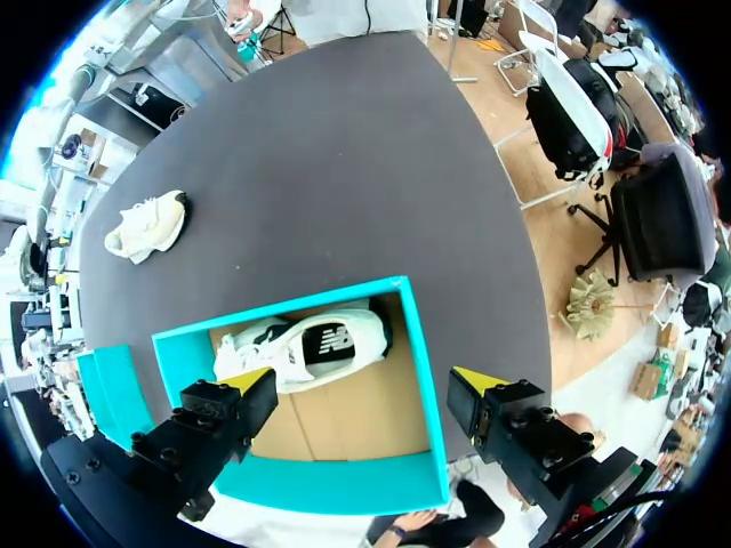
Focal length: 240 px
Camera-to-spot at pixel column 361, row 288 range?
217 mm
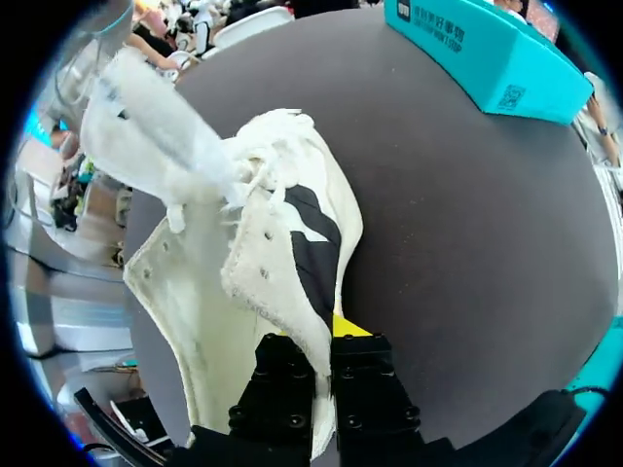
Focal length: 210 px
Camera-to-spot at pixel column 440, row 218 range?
158 mm
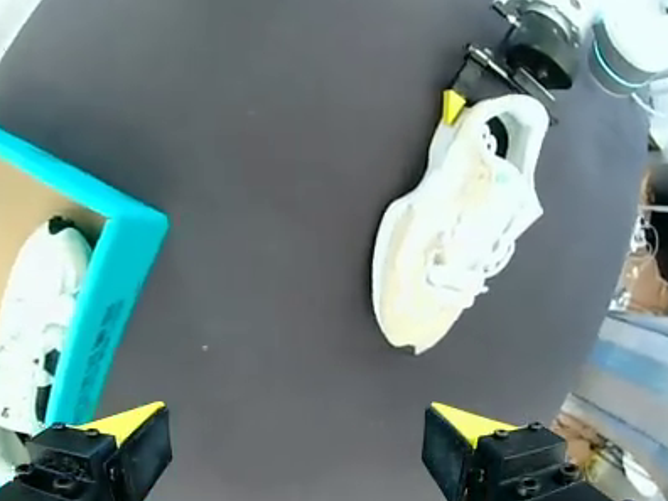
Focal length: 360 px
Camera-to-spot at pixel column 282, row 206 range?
351 mm
